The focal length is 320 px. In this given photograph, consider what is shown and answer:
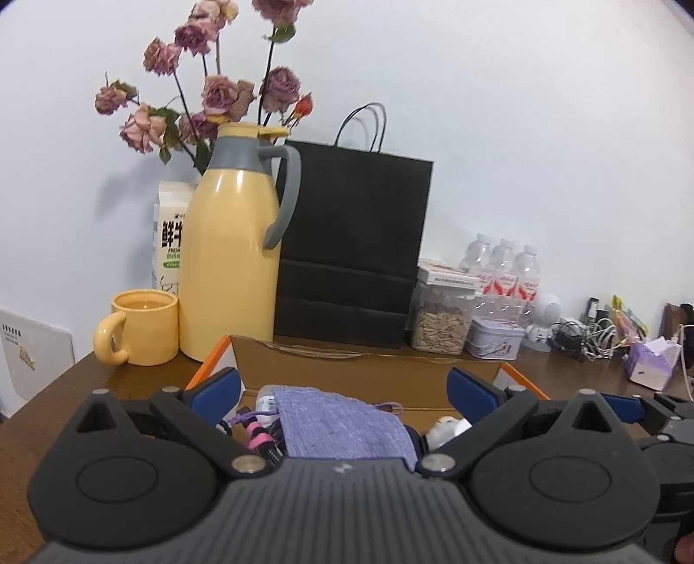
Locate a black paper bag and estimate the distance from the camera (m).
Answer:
(354,243), 0.529 m

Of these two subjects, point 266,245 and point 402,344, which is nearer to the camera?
point 266,245

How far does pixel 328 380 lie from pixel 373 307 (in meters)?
0.221

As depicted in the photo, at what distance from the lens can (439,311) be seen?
1.790 feet

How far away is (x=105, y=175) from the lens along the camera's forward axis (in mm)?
561

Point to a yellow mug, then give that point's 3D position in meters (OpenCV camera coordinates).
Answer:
(141, 326), at (-0.248, 0.044, 0.337)

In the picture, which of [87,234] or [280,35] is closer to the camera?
[280,35]

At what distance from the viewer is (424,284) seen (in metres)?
0.532

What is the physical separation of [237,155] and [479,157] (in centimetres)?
50.1

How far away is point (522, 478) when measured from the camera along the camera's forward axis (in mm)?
49

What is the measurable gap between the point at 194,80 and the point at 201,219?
0.423 m

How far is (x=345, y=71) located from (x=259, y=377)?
589mm

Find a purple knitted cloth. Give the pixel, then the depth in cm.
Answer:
[343,427], 21.9 cm

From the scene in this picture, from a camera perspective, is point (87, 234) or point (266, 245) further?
point (87, 234)

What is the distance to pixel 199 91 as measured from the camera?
0.538 m

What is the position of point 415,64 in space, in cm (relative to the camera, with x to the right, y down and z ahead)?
(14.8, -47.5, 55.5)

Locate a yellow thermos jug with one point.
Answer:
(230, 265)

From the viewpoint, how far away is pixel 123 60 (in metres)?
0.493

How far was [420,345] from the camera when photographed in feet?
1.844

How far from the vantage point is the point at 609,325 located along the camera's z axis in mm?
635

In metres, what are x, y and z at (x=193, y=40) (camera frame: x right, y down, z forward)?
(-0.208, -0.341, 0.308)
